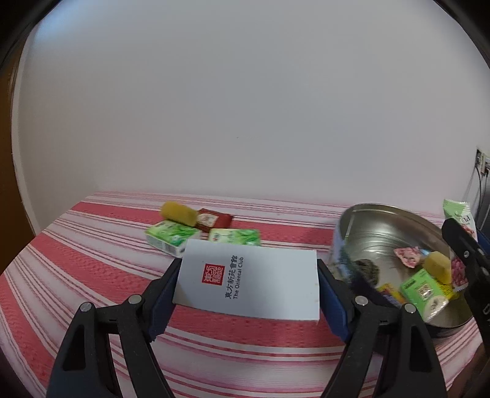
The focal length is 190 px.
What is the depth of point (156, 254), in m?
0.252
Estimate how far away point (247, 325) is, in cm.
16.9
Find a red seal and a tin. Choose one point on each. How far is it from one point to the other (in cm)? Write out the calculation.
Red seal: pixel (213, 274), depth ≈ 9.5 cm
Tin: pixel (367, 220), depth ≈ 28.6 cm
Gap in the image plane ≈ 23.3 cm
Depth gap = 28.6 - 9.5 = 19.1 cm
Straight-line distance = sqrt(gap in the image plane^2 + depth gap^2) = sqrt(23.3^2 + 19.1^2) = 30.1 cm
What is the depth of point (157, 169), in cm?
44.3
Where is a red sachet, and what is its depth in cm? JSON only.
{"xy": [213, 219], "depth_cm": 30.8}
